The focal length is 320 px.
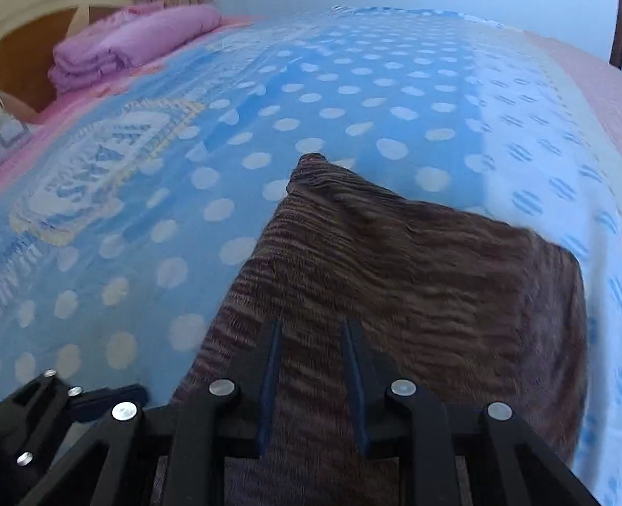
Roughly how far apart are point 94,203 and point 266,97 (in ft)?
0.881

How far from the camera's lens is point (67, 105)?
64.8 centimetres

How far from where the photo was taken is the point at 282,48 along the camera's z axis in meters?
0.575

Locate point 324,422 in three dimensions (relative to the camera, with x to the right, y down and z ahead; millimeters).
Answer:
(6, 75, 128)

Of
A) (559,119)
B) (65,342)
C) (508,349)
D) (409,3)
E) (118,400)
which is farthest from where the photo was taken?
(409,3)

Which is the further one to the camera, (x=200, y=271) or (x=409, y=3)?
(x=409, y=3)

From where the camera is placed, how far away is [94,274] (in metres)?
0.244

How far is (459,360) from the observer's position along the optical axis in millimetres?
138

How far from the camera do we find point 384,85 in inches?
15.64

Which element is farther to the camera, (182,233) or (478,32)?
(478,32)

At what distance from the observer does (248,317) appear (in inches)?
6.05

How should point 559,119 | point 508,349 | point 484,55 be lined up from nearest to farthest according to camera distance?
point 508,349 → point 559,119 → point 484,55

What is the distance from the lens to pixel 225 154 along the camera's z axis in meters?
0.332

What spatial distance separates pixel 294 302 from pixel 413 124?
255 mm

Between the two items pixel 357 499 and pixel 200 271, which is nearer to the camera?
pixel 357 499

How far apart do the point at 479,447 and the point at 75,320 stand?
283mm

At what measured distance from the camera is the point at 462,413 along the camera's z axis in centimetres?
7.0

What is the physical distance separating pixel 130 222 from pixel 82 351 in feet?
0.447

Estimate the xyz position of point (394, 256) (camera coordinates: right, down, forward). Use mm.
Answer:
(47, 2, 177)

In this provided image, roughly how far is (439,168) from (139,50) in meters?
0.924

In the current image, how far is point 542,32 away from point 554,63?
1.386 metres

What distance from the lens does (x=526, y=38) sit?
2.044ft

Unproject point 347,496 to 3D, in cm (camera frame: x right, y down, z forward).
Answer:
(1.6, 10.4, 10.8)
